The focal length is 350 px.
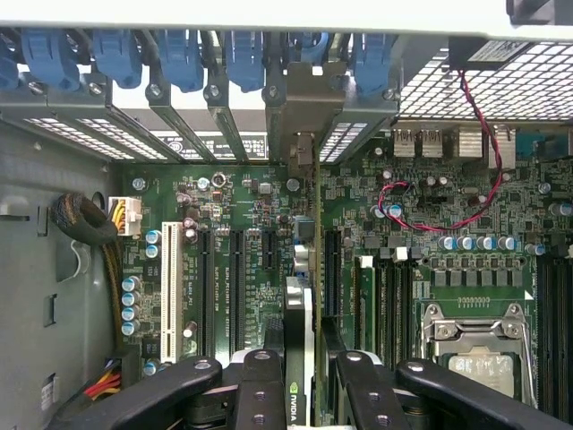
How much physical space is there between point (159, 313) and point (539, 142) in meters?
0.273

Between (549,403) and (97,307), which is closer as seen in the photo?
(97,307)

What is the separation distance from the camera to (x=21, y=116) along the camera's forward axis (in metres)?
0.129

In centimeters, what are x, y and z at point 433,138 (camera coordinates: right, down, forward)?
(9.2, -5.0, 21.8)

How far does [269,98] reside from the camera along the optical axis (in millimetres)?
122

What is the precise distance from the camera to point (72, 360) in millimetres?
185

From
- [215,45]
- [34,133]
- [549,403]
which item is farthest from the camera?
[549,403]

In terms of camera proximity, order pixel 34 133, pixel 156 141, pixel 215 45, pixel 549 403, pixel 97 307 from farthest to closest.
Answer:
pixel 549 403
pixel 97 307
pixel 156 141
pixel 34 133
pixel 215 45

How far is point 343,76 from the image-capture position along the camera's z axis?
11.9 cm

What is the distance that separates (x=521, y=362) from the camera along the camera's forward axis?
0.750 feet

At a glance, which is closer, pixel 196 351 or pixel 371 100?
pixel 371 100

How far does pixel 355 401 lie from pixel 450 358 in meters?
0.177

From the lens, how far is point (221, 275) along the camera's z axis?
0.746ft

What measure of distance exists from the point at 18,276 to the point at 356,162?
0.627 ft

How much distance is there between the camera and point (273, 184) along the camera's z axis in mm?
231

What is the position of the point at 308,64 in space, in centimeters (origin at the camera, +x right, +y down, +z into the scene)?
(0.8, -5.3, 11.9)

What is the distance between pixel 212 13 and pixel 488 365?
0.252 metres

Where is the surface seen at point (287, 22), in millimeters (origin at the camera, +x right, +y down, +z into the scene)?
(0, -46, 81)

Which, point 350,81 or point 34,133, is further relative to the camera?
point 34,133

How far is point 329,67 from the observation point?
0.384ft

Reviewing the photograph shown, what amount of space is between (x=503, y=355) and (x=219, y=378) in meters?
0.214

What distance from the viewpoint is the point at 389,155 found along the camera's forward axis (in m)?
0.228

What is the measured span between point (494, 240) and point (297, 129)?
0.166m
